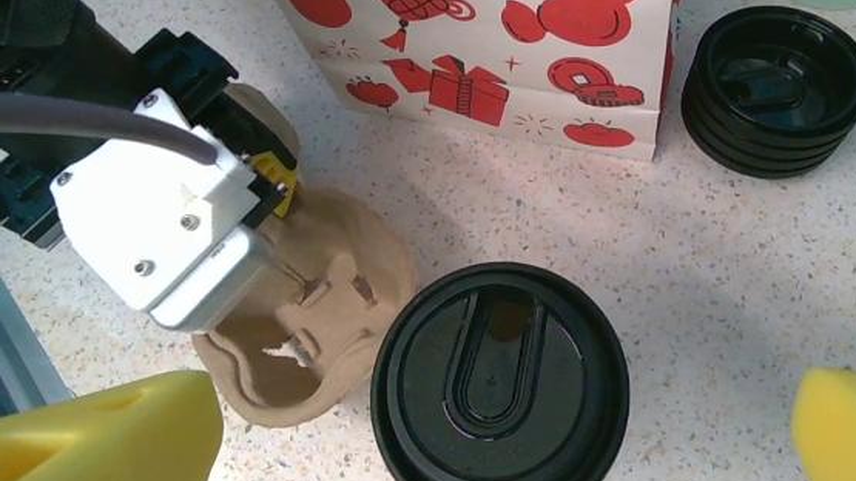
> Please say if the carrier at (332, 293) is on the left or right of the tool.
left
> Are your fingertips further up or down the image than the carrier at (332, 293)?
down
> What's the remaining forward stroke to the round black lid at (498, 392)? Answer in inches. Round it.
3 in
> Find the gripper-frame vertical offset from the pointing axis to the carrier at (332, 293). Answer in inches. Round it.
down 5 in
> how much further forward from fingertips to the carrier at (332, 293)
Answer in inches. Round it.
7 in
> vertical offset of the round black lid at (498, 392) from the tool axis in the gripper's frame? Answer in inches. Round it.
down 3 in
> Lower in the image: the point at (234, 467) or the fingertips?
the point at (234, 467)
